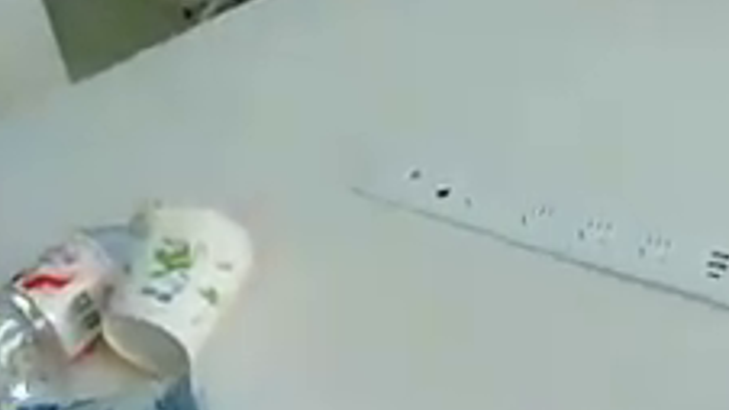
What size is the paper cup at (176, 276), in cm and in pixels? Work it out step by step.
True size ≈ 9.7 cm
Opposite edges: (133, 363), (210, 210)
Apparent size = √((210 − 133)² + (363 − 210)²) = 171 px
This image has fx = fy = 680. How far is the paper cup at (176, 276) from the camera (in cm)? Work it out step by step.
Depth = focal length × true size ÷ apparent size = 680 × 9.7 ÷ 171 = 38.6 cm
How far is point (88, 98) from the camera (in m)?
0.765
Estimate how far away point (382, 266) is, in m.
0.409
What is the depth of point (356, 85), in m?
0.651
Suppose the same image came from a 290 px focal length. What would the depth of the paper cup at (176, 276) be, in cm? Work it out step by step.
Depth = focal length × true size ÷ apparent size = 290 × 9.7 ÷ 171 = 16.5 cm
